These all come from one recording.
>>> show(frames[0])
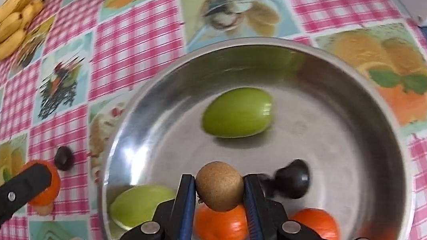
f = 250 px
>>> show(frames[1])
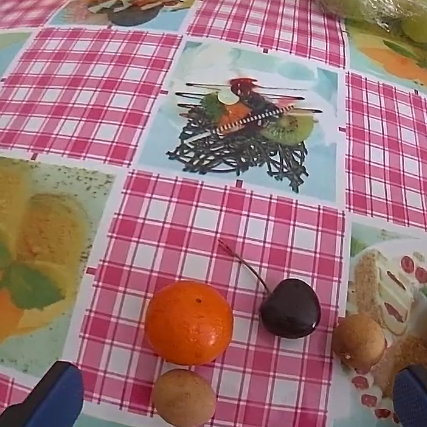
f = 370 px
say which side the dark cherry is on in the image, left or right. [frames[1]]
right
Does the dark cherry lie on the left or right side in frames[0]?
left
